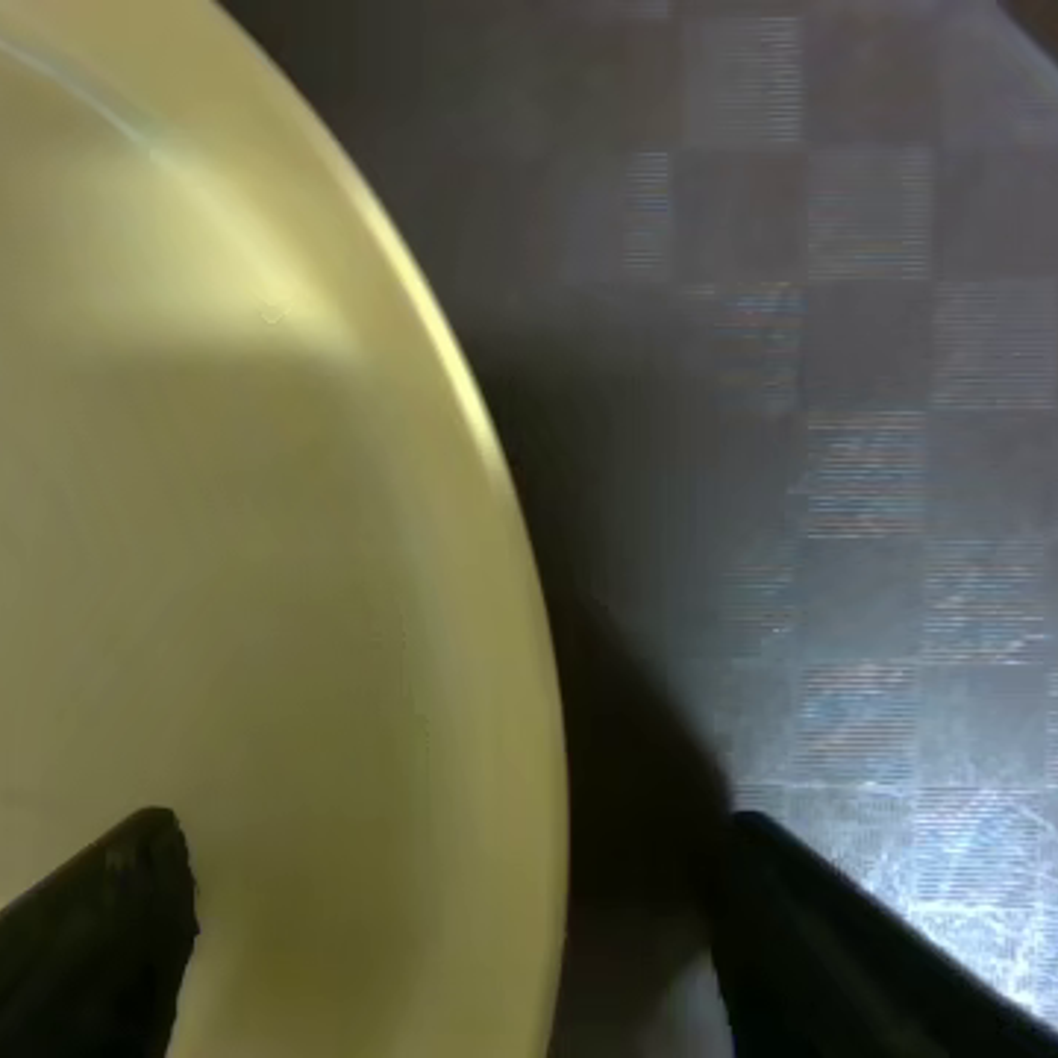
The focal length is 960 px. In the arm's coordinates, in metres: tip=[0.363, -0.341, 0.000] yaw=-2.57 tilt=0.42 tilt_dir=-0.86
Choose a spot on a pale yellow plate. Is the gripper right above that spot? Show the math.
Pale yellow plate: pixel (10, 533)
Spot straight below the gripper: (430, 867)
Gap right in the picture ≈ -0.042 m
Gap up in the picture ≈ 0.033 m
Picture right, in the arm's axes = (cos(yaw), sin(yaw)) = (cos(-2.57), sin(-2.57)) = (-0.841, -0.541)
Picture up, in the arm's axes = (-sin(yaw), cos(yaw)) = (0.541, -0.841)
Move = gap right × picture right + gap up × picture up = -0.042 × (-0.841, -0.541) + 0.033 × (0.541, -0.841) = (0.053, -0.005) m
Target = tip + move = (0.363, -0.341) + (0.053, -0.005) = (0.416, -0.346) m
Length of the move = √(0.053² + (-0.005)²) = 0.053 m
Lined up (within 0.02 m)? 0.053 ≥ 0.02, so no
